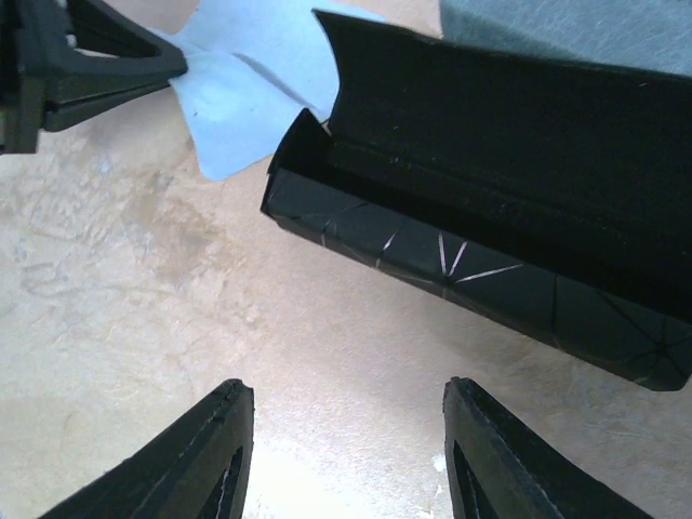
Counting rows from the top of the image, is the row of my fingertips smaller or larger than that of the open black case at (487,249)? The row number is larger for the fingertips.
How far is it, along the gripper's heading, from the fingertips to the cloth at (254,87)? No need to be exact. About 18cm, forward only.
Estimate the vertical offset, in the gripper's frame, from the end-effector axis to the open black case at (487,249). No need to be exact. Approximately 1cm up.
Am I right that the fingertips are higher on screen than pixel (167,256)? No.
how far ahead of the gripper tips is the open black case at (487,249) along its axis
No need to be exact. That'd be 6cm.
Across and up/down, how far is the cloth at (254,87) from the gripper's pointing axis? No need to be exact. It's 5cm left and 5cm up in the gripper's frame.
